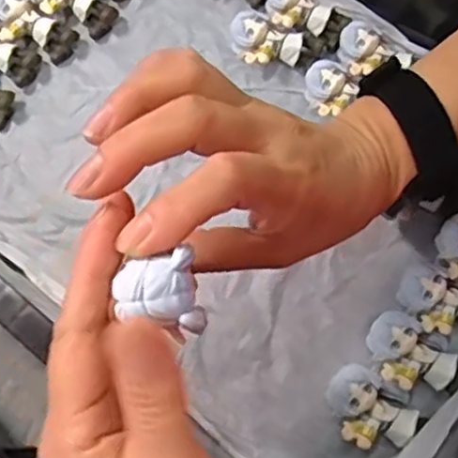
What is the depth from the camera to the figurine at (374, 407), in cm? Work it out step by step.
Edges: (333, 377), (406, 444)
Physical size across the line of sight ≈ 5.5 cm
Size in pixels = sqrt((406 - 333)^2 + (444 - 377)^2) = 99 px
Focal length ≈ 680 px
Distance from the camera = focal length * physical size / size in pixels = 680 * 5.5 / 99 = 37.8 cm
